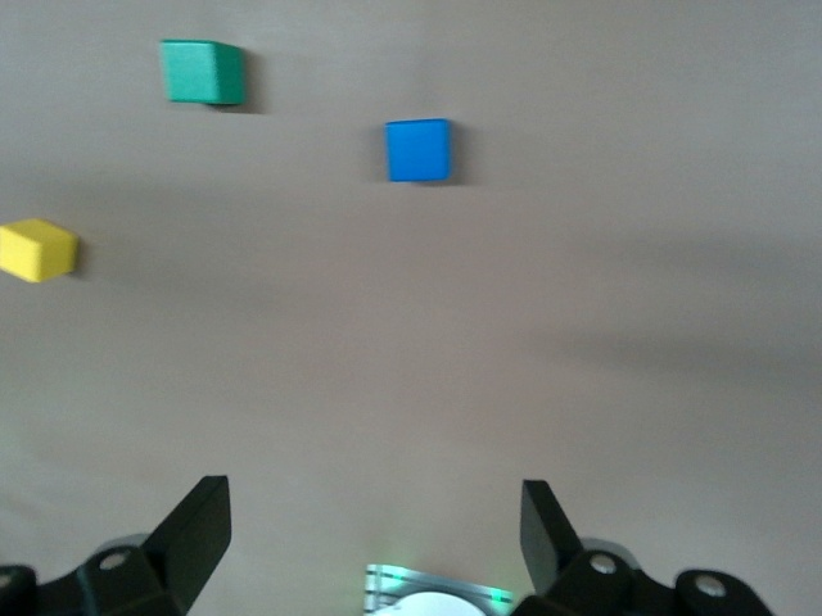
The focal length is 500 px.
If someone accidentally deleted half the image and the green cube at pixel x=203, y=71 survived, which half went, right or left?
=> right
Would pulling the green cube at pixel x=203, y=71 toward the blue cube at pixel x=418, y=144 mean dragging it to the left in the image?
=> no
